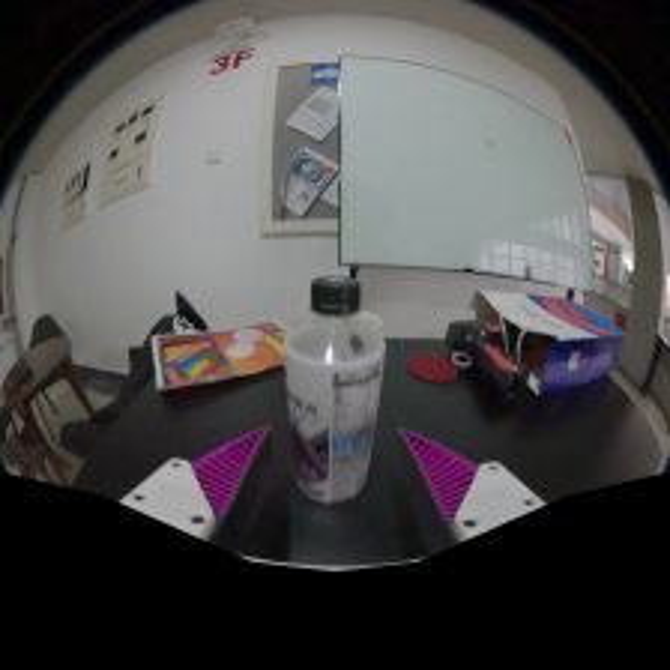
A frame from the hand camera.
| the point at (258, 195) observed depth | 105.9cm |
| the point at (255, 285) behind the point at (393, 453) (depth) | 98.7cm |
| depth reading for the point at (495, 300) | 50.4cm |
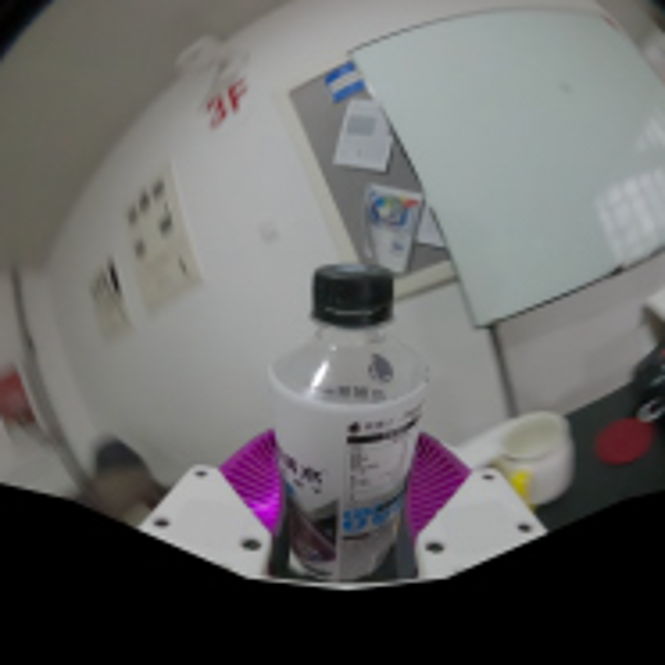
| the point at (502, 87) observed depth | 52.1cm |
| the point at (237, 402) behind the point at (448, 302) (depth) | 48.2cm |
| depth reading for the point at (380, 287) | 9.4cm |
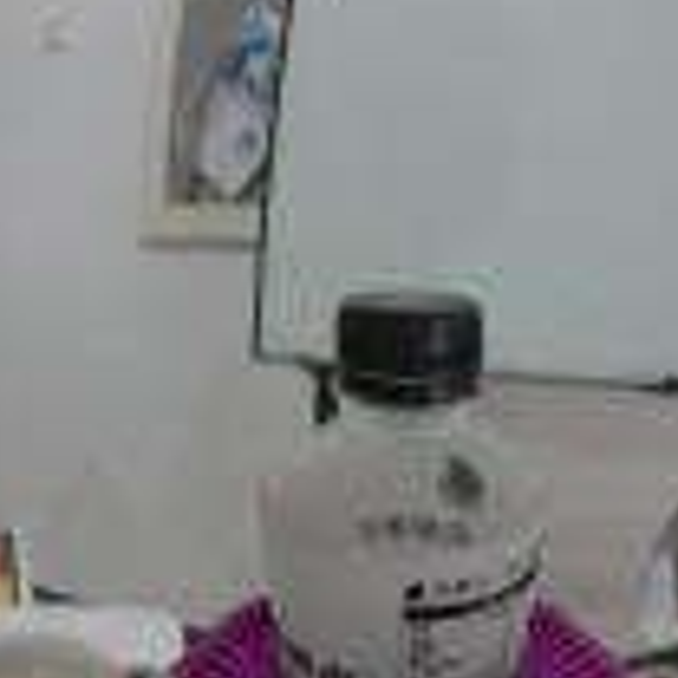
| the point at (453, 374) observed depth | 9.5cm |
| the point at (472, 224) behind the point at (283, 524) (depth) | 41.6cm |
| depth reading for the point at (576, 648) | 10.5cm |
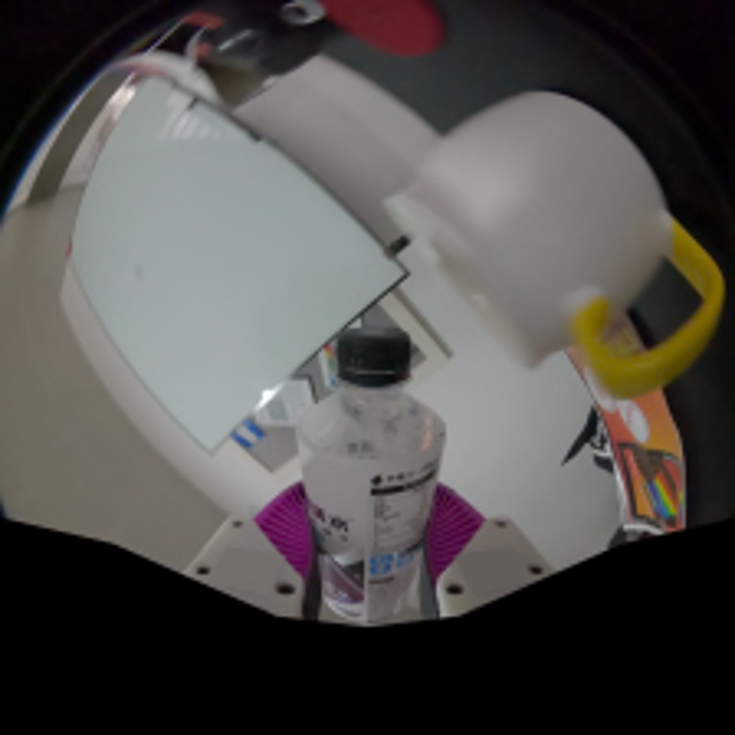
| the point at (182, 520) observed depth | 134.6cm |
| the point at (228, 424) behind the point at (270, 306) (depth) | 21.1cm |
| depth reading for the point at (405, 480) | 8.8cm |
